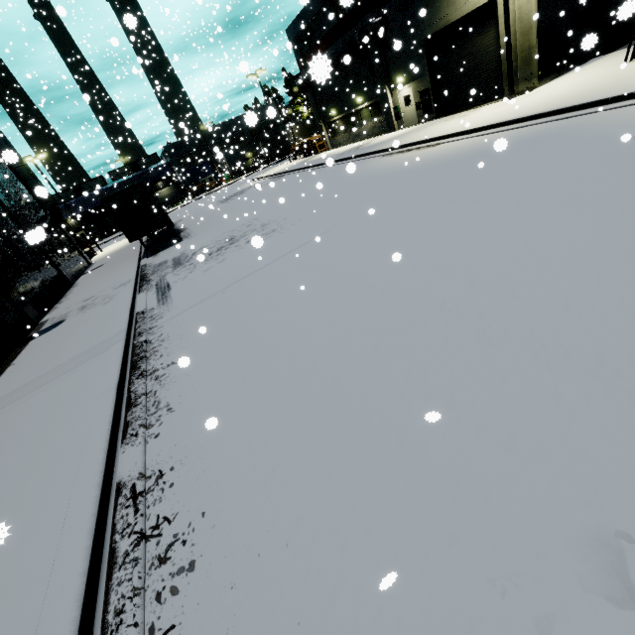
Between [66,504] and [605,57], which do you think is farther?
[605,57]

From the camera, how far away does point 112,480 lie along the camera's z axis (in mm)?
4055

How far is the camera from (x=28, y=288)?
15.5 metres

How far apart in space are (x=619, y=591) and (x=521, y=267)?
391 centimetres

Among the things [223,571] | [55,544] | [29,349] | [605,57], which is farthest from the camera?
[605,57]

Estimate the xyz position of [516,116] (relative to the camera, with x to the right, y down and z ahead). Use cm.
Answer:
(764, -771, 1219)

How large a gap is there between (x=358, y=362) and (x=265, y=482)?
1.84 m

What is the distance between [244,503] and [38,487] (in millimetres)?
3163

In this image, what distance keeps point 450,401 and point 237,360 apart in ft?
11.7

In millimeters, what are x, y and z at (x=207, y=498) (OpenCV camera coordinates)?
(-1166, 1926, 3377)

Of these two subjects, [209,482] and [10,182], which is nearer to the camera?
[209,482]

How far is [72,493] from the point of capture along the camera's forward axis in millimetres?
3785

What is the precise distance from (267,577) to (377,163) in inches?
720

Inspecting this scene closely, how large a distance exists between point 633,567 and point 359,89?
106 feet

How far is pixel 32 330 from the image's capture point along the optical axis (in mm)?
13086

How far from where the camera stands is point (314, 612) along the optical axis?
225cm

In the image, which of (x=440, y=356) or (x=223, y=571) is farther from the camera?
(x=440, y=356)

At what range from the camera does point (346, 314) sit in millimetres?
5434

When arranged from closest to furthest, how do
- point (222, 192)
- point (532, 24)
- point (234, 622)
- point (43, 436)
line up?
point (234, 622) → point (43, 436) → point (532, 24) → point (222, 192)

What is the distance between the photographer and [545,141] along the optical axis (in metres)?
9.30

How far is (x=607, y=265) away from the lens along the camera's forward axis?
4043 millimetres

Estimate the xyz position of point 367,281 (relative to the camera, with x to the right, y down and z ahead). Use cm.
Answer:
(97, -70, 616)

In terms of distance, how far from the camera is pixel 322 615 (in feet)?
7.26
